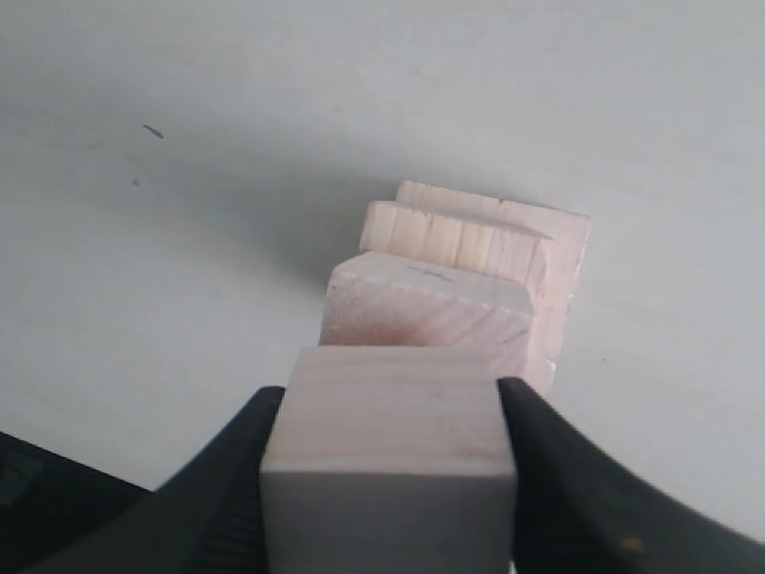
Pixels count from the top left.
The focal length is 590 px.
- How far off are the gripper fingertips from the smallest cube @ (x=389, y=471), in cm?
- 2.4 cm.
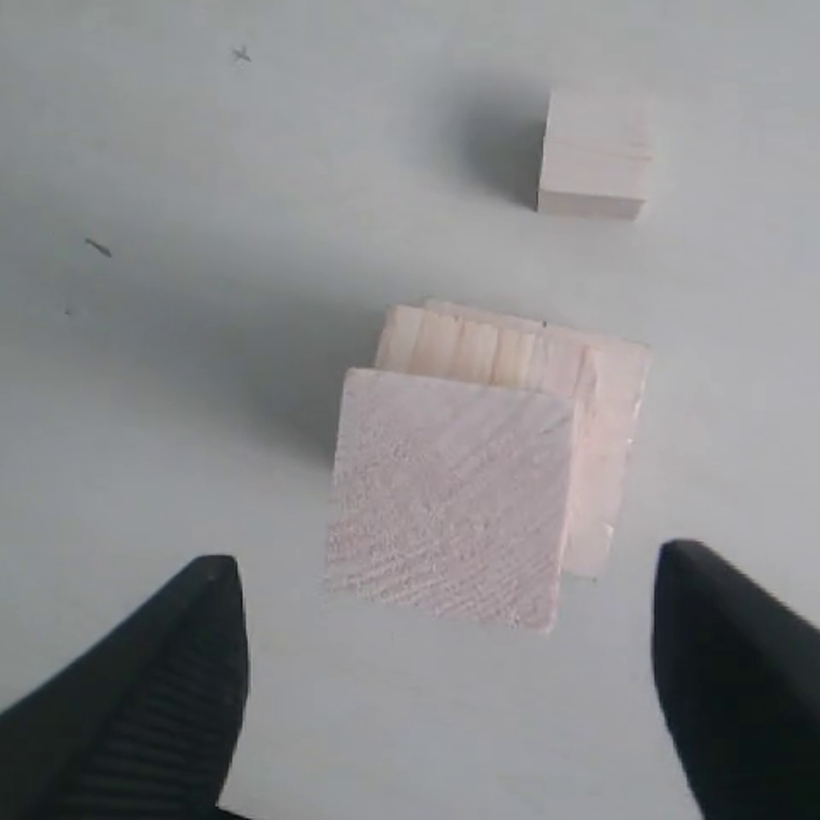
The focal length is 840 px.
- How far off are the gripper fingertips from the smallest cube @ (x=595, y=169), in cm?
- 23.7 cm.
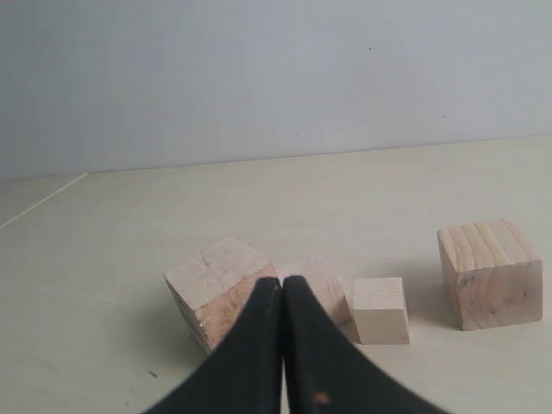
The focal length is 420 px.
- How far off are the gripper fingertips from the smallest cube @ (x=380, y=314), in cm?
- 25.1 cm.
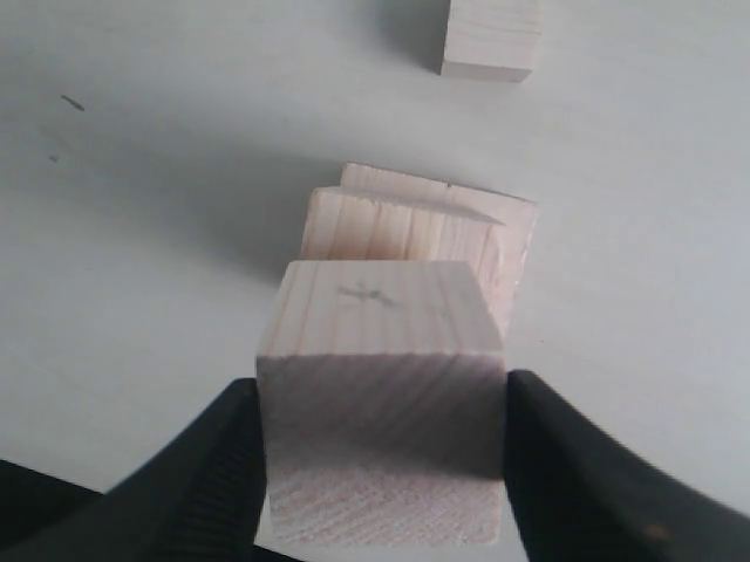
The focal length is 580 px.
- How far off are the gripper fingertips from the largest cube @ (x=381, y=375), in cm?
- 1.4 cm.
